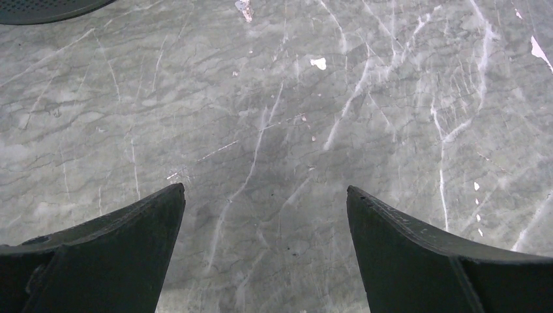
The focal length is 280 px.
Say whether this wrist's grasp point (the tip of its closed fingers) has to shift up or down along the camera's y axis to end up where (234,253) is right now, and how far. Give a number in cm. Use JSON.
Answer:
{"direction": "down", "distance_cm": 3.8}

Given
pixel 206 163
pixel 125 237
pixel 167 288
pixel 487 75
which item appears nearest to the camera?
pixel 125 237

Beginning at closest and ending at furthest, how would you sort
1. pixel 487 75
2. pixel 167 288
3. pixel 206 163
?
1. pixel 167 288
2. pixel 206 163
3. pixel 487 75

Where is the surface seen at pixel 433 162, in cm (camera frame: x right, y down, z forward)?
(10.6, 0.3, 18.8)

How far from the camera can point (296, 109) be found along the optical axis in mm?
197

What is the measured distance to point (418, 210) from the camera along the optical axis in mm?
176

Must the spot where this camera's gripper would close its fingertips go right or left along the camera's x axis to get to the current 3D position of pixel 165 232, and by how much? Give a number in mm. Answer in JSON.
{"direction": "left", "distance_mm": 43}

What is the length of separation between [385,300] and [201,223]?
11.0cm

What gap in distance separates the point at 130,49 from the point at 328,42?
0.491 feet

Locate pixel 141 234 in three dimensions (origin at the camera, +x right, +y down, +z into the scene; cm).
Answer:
(-4.9, 2.8, 10.3)

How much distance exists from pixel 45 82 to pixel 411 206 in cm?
26.3

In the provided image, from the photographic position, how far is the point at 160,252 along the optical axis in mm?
119

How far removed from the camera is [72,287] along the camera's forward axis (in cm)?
6.8

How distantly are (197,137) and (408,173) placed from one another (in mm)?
141

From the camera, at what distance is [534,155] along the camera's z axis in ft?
0.631

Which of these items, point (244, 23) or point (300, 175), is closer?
point (300, 175)

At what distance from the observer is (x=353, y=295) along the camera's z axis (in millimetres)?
159

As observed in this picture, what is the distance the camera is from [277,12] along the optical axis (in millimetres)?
226

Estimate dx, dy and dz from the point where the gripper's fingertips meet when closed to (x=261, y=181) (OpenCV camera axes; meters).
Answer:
(-0.003, -0.003, 0.030)

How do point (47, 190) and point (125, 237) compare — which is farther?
point (47, 190)

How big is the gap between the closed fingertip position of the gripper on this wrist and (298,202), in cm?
3.4

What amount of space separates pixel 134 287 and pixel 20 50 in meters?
0.215

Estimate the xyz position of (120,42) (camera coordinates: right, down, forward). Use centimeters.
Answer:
(-11.7, -8.7, 21.0)

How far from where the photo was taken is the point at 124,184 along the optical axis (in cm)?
17.5

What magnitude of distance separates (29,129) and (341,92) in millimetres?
214

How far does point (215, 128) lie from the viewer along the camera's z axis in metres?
0.190

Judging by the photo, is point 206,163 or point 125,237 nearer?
point 125,237
